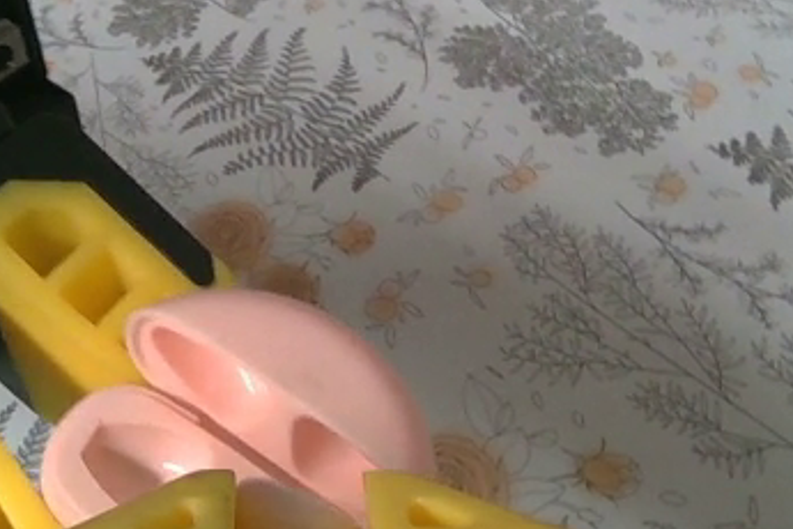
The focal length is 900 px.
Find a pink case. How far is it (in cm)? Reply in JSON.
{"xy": [270, 392], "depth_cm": 11.0}
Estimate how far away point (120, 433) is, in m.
0.116
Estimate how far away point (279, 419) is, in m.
0.111
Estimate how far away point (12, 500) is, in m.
0.115
